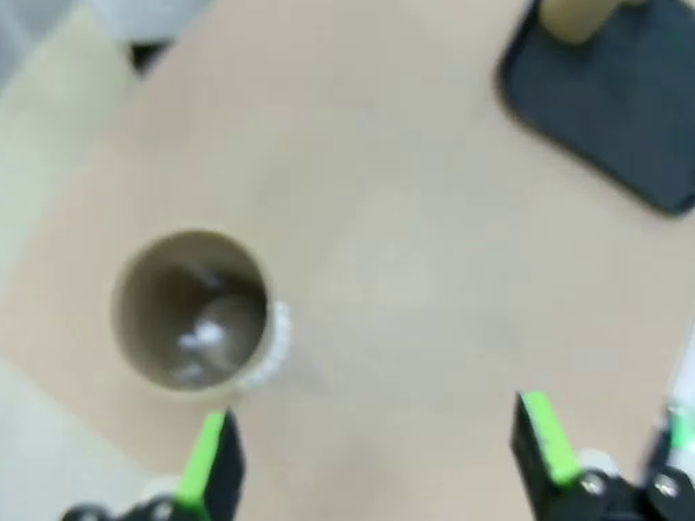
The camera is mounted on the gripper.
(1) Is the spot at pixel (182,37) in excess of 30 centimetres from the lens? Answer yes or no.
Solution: yes
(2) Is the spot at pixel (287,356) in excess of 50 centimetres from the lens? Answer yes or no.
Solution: no
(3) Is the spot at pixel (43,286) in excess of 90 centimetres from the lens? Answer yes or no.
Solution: no
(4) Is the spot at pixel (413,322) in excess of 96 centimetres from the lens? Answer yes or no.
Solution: no
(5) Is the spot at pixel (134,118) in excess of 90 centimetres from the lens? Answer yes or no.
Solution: no
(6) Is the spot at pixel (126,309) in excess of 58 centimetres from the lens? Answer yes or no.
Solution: no
